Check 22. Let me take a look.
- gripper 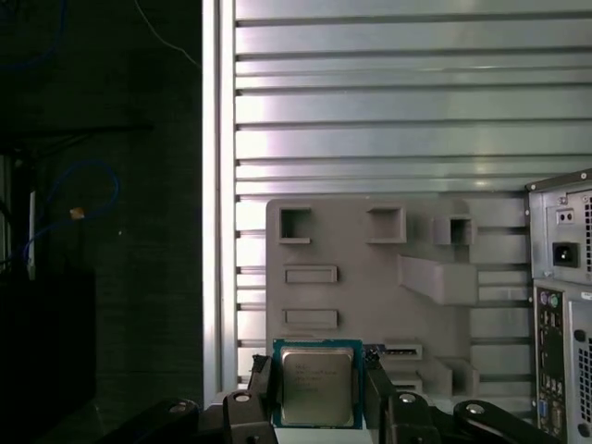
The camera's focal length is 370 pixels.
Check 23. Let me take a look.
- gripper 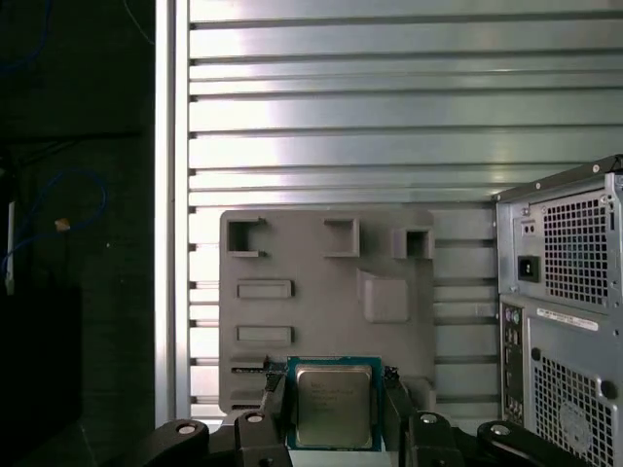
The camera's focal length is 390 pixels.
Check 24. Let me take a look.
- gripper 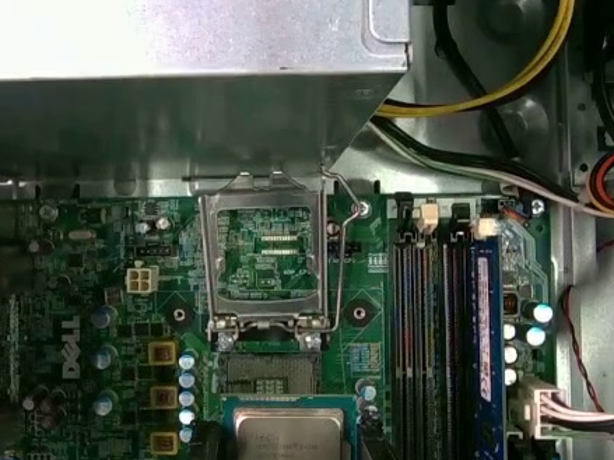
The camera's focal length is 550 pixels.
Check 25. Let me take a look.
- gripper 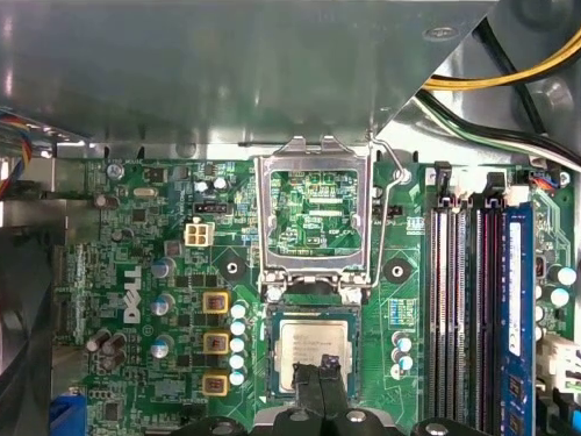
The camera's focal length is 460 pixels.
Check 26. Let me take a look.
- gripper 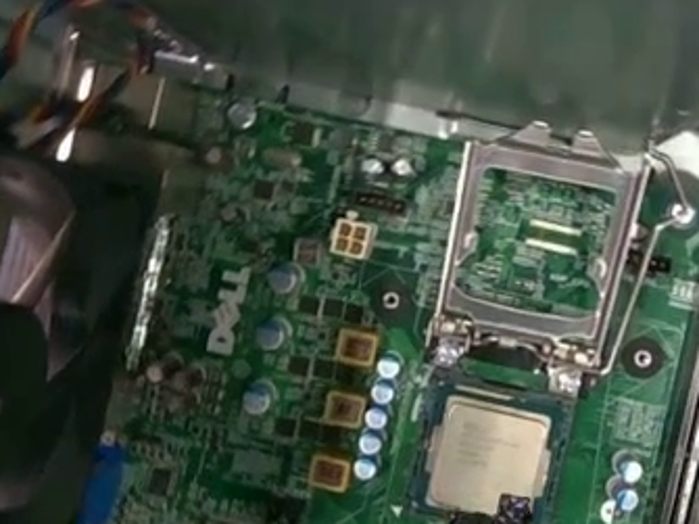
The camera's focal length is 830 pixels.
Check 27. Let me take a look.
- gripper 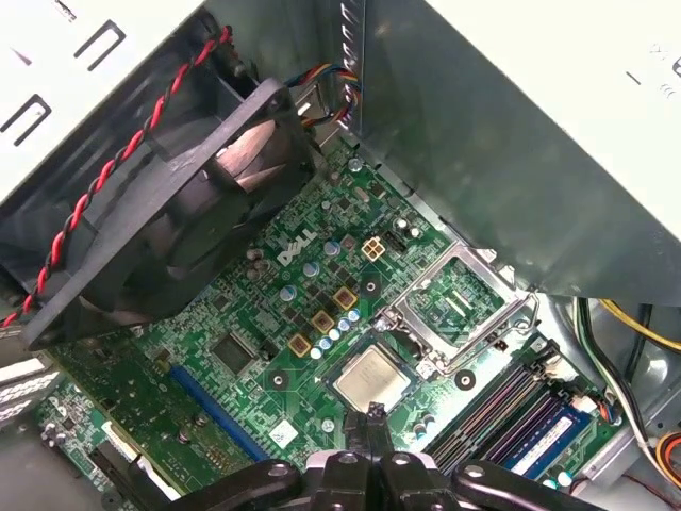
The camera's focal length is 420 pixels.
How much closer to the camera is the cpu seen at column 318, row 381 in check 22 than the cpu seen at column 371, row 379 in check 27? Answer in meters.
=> 0.091 m
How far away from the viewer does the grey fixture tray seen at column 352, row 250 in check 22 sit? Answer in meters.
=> 0.394 m
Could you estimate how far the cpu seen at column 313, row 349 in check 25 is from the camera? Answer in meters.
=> 0.207 m
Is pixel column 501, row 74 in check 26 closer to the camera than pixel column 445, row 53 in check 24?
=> yes
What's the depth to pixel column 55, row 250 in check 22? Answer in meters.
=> 1.270 m
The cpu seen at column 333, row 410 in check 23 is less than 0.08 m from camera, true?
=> no
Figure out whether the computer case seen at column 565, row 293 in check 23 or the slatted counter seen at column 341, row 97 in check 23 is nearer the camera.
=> the computer case
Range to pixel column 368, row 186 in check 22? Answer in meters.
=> 0.403 m
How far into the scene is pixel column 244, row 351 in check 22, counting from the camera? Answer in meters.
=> 0.400 m
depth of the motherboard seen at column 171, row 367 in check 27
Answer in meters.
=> 0.237 m
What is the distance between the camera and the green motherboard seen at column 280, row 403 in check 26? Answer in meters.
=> 0.251 m
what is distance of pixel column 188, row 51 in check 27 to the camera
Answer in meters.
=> 0.104 m
